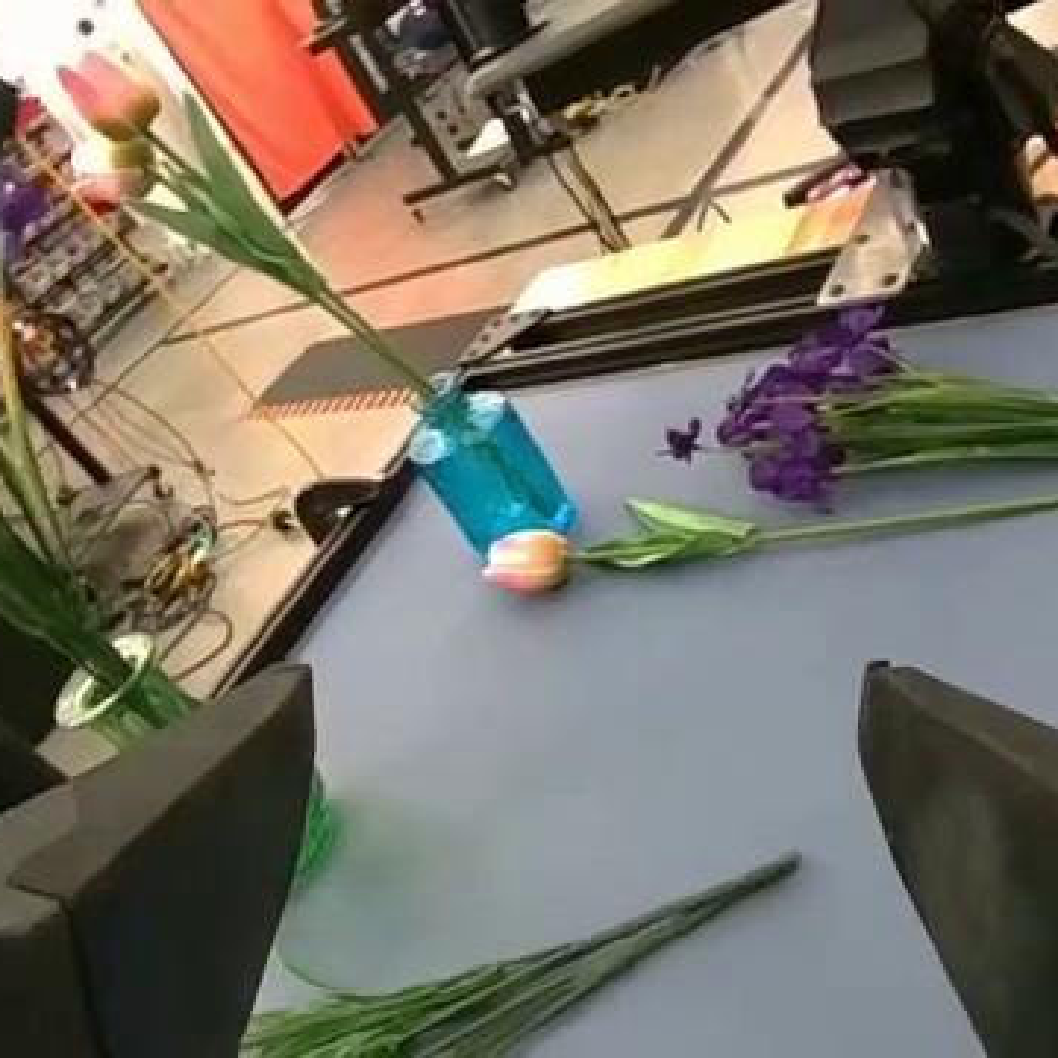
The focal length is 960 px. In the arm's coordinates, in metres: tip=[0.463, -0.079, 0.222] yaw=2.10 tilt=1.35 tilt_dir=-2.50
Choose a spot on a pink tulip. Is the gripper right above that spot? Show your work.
Pink tulip: pixel (527, 559)
Where the gripper would land: below the image
Offset right in the image ~ -0.092 m
Offset up in the image ~ 0.327 m
Image right, in the arm's axes = (cos(yaw), sin(yaw)) = (cos(2.10), sin(2.10)) = (-0.505, 0.863)
Image up, in the arm's axes = (-sin(yaw), cos(yaw)) = (-0.863, -0.505)
Move = offset right * image right + offset up * image up = -0.092 * (-0.505, 0.863) + 0.327 * (-0.863, -0.505) = (-0.236, -0.245) m
New position = tip + move = (0.463, -0.079) + (-0.236, -0.245) = (0.227, -0.324) m
Distance to move = sqrt((-0.236)**2 + (-0.245)**2) = 0.340 m
Lined up (within 0.02 m)? 0.340 >= 0.02, so no
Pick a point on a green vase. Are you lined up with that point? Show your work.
Green vase: pixel (133, 709)
Where the gripper would land: below the image
Offset right in the image ~ -0.236 m
Offset up in the image ~ 0.204 m
Image right, in the arm's axes = (cos(yaw), sin(yaw)) = (cos(2.10), sin(2.10)) = (-0.505, 0.863)
Image up, in the arm's axes = (-sin(yaw), cos(yaw)) = (-0.863, -0.505)
Move = offset right * image right + offset up * image up = -0.236 * (-0.505, 0.863) + 0.204 * (-0.863, -0.505) = (-0.057, -0.307) m
New position = tip + move = (0.463, -0.079) + (-0.057, -0.307) = (0.406, -0.386) m
Distance to move = sqrt((-0.057)**2 + (-0.307)**2) = 0.312 m
Lined up (within 0.02 m)? 0.312 >= 0.02, so no
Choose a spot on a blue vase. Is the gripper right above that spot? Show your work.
Blue vase: pixel (474, 451)
Where the gripper would land: below the image
Offset right in the image ~ -0.101 m
Offset up in the image ~ 0.373 m
Image right, in the arm's axes = (cos(yaw), sin(yaw)) = (cos(2.10), sin(2.10)) = (-0.505, 0.863)
Image up, in the arm's axes = (-sin(yaw), cos(yaw)) = (-0.863, -0.505)
Move = offset right * image right + offset up * image up = -0.101 * (-0.505, 0.863) + 0.373 * (-0.863, -0.505) = (-0.271, -0.276) m
New position = tip + move = (0.463, -0.079) + (-0.271, -0.276) = (0.192, -0.355) m
Distance to move = sqrt((-0.271)**2 + (-0.276)**2) = 0.387 m
Lined up (within 0.02 m)? 0.387 >= 0.02, so no
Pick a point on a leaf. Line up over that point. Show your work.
Leaf: pixel (668, 518)
Where the gripper would land: below the image
Offset right in the image ~ -0.016 m
Offset up in the image ~ 0.325 m
Image right, in the arm's axes = (cos(yaw), sin(yaw)) = (cos(2.10), sin(2.10)) = (-0.505, 0.863)
Image up, in the arm's axes = (-sin(yaw), cos(yaw)) = (-0.863, -0.505)
Move = offset right * image right + offset up * image up = -0.016 * (-0.505, 0.863) + 0.325 * (-0.863, -0.505) = (-0.272, -0.178) m
New position = tip + move = (0.463, -0.079) + (-0.272, -0.178) = (0.191, -0.257) m
Distance to move = sqrt((-0.272)**2 + (-0.178)**2) = 0.325 m
Already lined up (within 0.02 m)? 0.325 >= 0.02, so no
